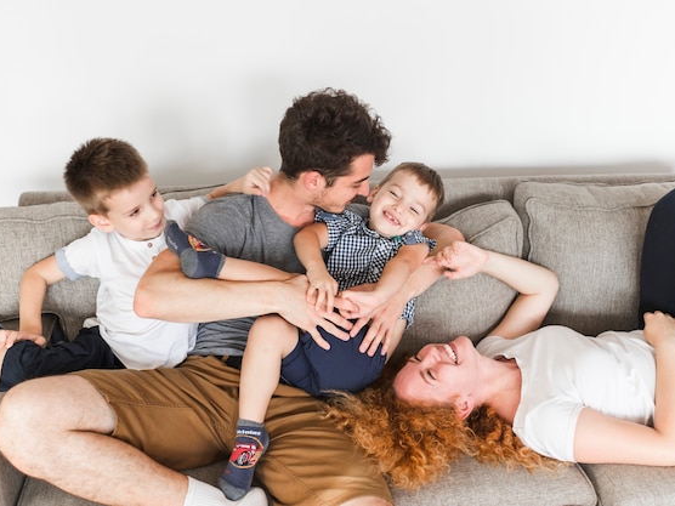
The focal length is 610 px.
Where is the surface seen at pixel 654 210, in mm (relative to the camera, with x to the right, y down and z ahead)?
(1040, -139, 1980)

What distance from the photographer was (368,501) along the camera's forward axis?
4.87 feet

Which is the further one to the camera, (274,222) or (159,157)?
(159,157)

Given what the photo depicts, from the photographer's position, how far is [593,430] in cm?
160

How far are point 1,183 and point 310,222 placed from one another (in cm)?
123

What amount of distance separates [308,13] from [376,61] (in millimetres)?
290

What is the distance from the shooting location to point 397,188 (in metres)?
1.86

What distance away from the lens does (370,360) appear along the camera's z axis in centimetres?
175

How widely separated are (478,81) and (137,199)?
1.33 m

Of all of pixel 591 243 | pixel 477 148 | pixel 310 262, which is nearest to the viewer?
pixel 310 262

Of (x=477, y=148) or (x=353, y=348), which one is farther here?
(x=477, y=148)

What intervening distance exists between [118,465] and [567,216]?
1.54 metres

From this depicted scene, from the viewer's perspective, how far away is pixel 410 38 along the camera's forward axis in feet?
7.18

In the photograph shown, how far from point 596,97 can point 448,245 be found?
3.29 feet

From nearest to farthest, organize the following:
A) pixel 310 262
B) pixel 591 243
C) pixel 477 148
pixel 310 262
pixel 591 243
pixel 477 148

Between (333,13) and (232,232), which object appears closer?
(232,232)

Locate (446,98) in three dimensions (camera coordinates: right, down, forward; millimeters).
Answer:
(411, -582, 2304)

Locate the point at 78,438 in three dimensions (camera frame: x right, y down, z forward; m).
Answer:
(-0.60, 0.43, 1.44)

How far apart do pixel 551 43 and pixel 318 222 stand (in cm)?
117

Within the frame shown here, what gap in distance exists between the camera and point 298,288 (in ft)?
5.45

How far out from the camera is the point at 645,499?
156 centimetres

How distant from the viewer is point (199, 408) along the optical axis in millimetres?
1691

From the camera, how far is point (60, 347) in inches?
69.9
